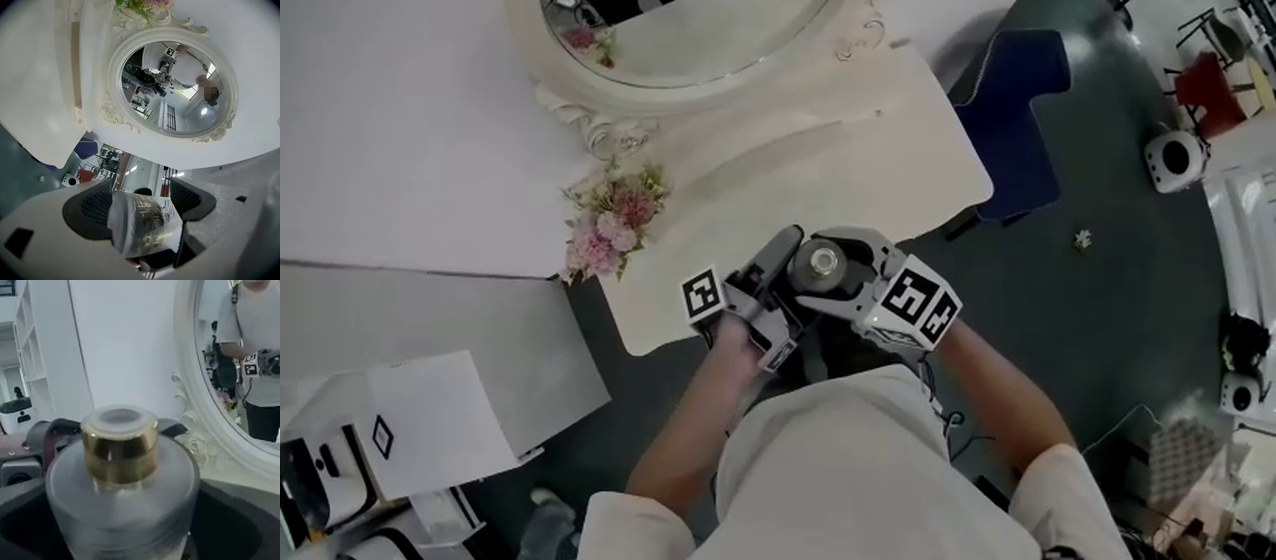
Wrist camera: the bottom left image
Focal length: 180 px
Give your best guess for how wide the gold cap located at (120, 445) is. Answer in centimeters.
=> 2.6 centimeters.
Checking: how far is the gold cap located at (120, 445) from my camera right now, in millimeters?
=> 57 millimeters.
